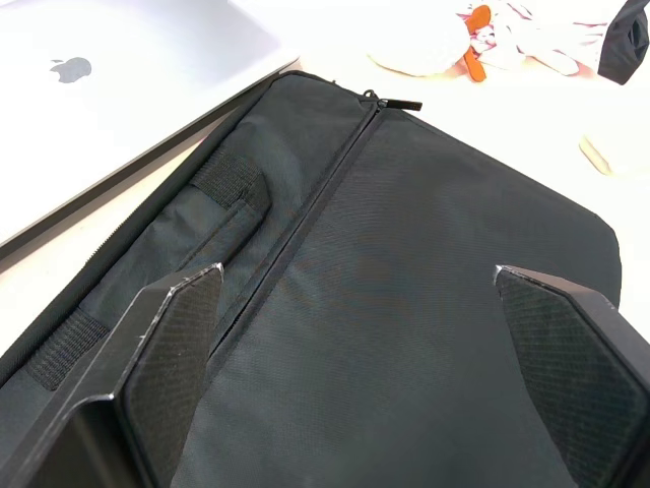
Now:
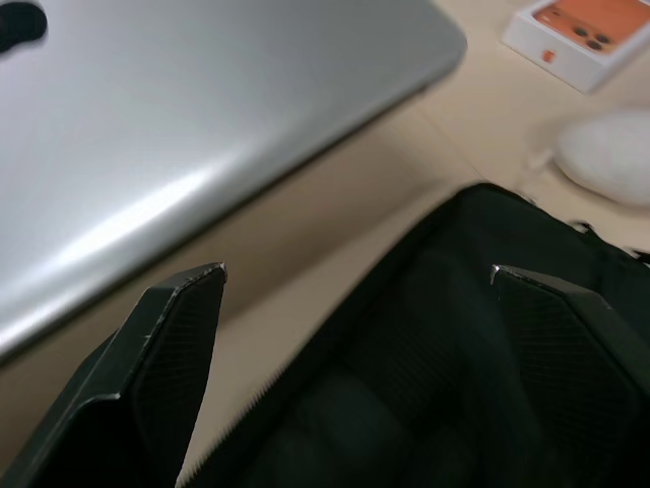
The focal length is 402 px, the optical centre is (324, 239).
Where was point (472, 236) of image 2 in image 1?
[277, 104]
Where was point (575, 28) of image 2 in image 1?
out of view
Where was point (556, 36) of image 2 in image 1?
out of view
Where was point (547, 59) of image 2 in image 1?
out of view
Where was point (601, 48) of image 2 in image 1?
out of view
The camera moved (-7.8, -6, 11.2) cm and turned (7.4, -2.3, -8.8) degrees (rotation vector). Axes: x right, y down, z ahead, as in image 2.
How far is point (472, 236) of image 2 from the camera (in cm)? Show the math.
In image 1: (277, 104)
Lens distortion: small
Corrected for the turn = (277, 104) rotated by (-7.4, 2.3, 8.8) degrees = (311, 156)
Shift in x = 311 − 472 = -161 px
Pixels from centre = 311 − 324 = -13 px
Depth = (focal length × move right − pixels from centre × move ahead) ÷ shift = (402 × (-7.8) − (-13) × 11.2) ÷ (-161) = (-3135.6 − (-145.6)) ÷ (-161) = -2990 ÷ (-161) = 18.6 cm
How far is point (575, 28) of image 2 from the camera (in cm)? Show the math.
In image 1: out of view, so can't triangulate
Estimated depth ≈ 36.3 cm
